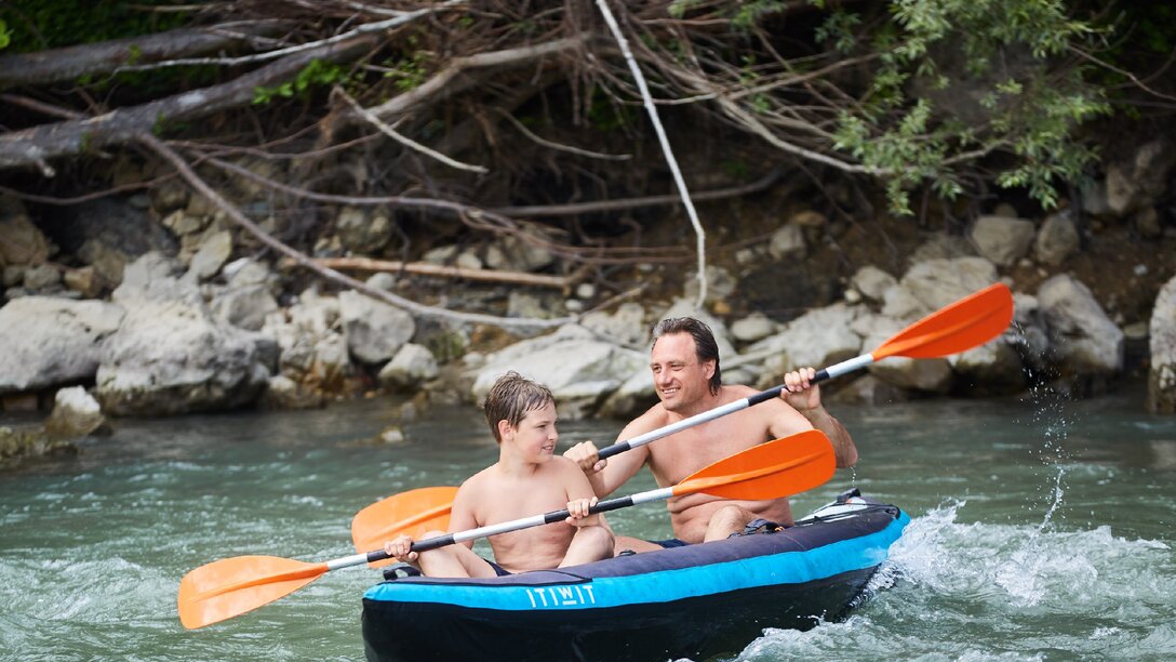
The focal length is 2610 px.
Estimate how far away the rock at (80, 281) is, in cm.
2140.6
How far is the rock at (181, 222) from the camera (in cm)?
2192.2
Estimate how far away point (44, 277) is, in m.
21.359
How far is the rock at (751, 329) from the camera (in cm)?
1918.0
